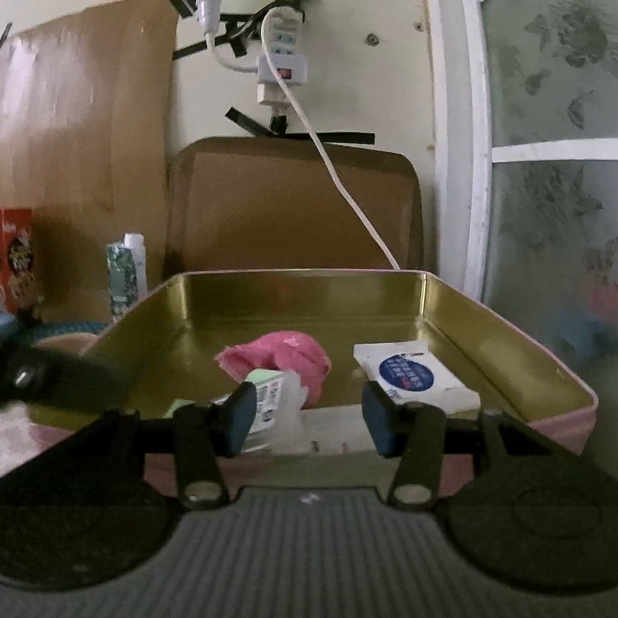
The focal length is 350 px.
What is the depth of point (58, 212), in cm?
44.9
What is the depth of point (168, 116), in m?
0.435
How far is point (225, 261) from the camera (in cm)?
47.7
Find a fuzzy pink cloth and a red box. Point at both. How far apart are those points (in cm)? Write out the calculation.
Fuzzy pink cloth: pixel (284, 351), depth ≈ 24.2 cm
Red box: pixel (9, 262), depth ≈ 37.1 cm
Difference in the image plane ≈ 42.9 cm
Depth difference = 37.1 - 24.2 = 12.9 cm
Straight-line distance = √(difference in the image plane² + depth difference²) = √(42.9² + 12.9²) = 44.8 cm
